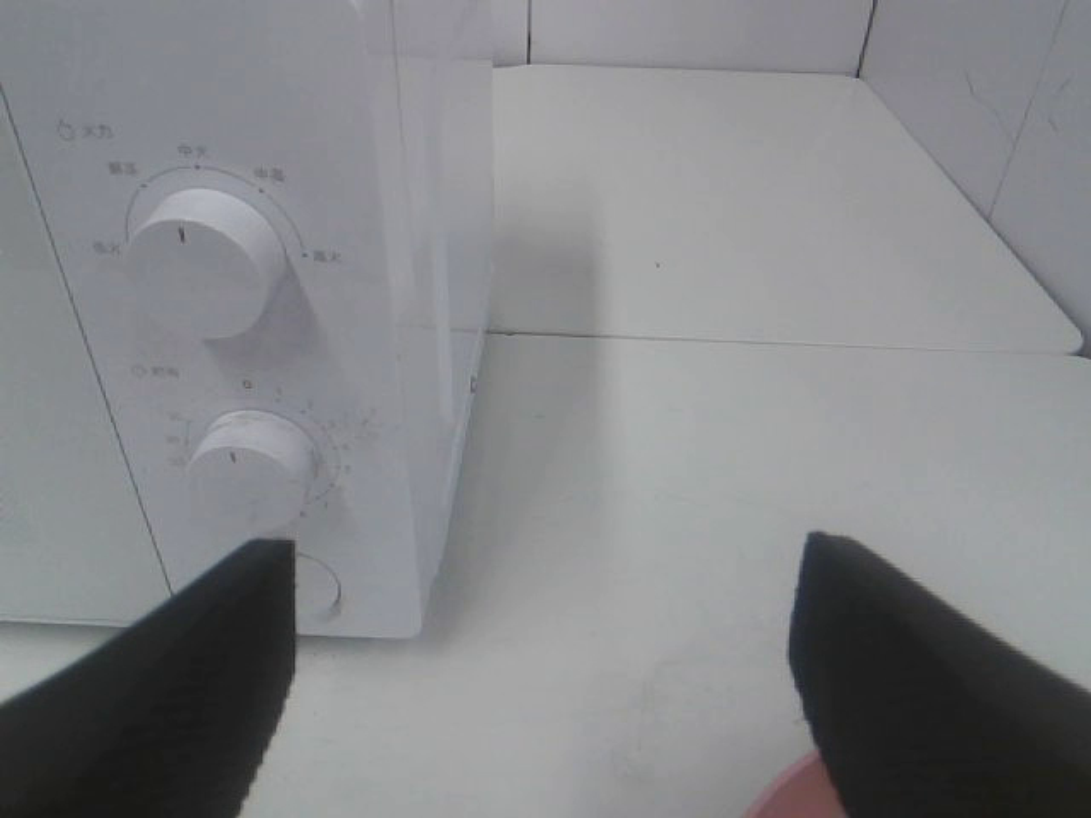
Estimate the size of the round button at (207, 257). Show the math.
Physical span ≈ 4.0 cm
Edges: (163, 324), (245, 202)
Span in pixels = √((245 - 163)² + (324 - 202)²) = 147 px
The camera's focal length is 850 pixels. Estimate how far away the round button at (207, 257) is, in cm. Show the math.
Distance from the camera = focal length · physical span / span in pixels = 850 · 4.0 / 147 = 23.1 cm
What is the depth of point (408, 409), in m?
0.276
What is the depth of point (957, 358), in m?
0.545
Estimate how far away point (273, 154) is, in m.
0.222
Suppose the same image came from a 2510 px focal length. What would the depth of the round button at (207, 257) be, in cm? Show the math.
Distance from the camera = focal length · physical span / span in pixels = 2510 · 4.0 / 147 = 68.3 cm
